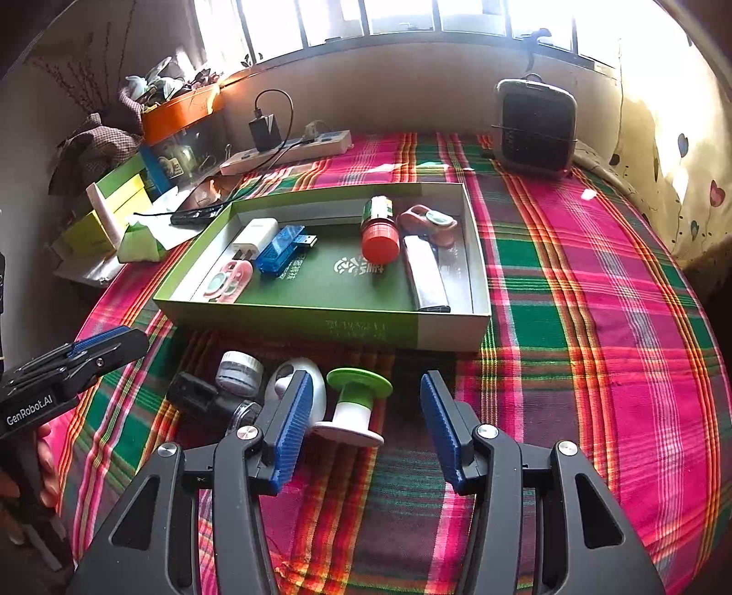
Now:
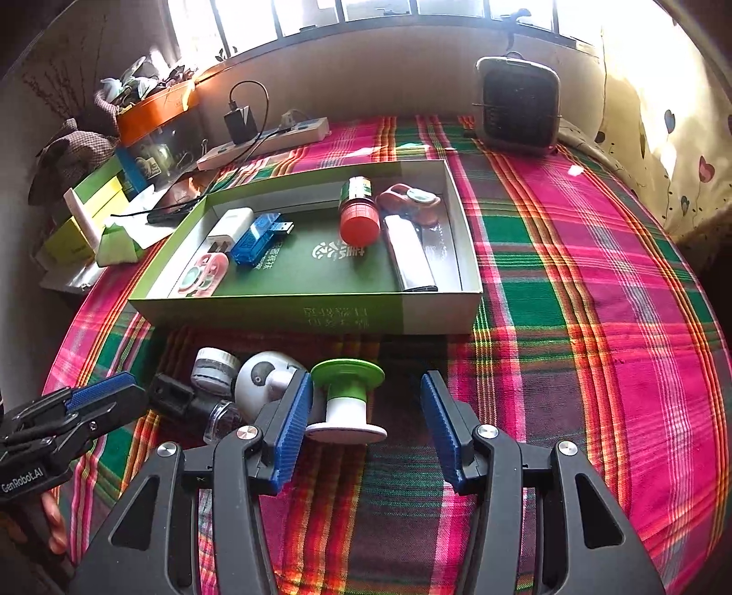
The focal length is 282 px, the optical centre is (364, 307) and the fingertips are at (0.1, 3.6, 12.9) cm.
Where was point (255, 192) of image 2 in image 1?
[280, 204]
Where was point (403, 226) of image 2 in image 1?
[421, 246]
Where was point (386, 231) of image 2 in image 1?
[405, 251]
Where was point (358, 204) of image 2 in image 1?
[380, 224]
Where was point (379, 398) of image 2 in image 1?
[389, 408]
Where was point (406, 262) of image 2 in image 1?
[422, 282]
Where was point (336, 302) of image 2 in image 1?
[356, 317]
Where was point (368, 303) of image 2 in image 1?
[386, 319]
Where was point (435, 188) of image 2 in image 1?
[453, 210]
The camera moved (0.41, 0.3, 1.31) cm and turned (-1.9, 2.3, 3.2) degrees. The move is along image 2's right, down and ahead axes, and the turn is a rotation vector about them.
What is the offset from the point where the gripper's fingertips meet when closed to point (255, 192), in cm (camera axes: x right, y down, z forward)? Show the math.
Same point in image 1: (280, 204)
Lens distortion: too large to triangulate
Depth ≈ 24.4 cm
Right of the camera ≈ -10.6 cm
Down from the camera ≈ -11.1 cm
Offset = (right, down, depth) − fingertips = (-10.6, -11.1, 24.4) − (0.1, 3.6, 12.9) = (-10.7, -14.7, 11.5) cm
Between the fingers? no
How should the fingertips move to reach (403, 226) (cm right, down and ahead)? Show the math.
Same point in image 1: (421, 246)
Lens distortion: small
Corrected for the turn = (421, 246) rotated by (1.9, -2.3, -3.2) degrees = (406, 234)
Parallax in y = 234 − 226 = 8 px, too small to triangulate
Depth ≈ 19.1 cm
Right of the camera ≈ 2.7 cm
Down from the camera ≈ -5.7 cm
Offset = (right, down, depth) − fingertips = (2.7, -5.7, 19.1) − (0.1, 3.6, 12.9) = (2.6, -9.3, 6.2) cm
Between the fingers? no
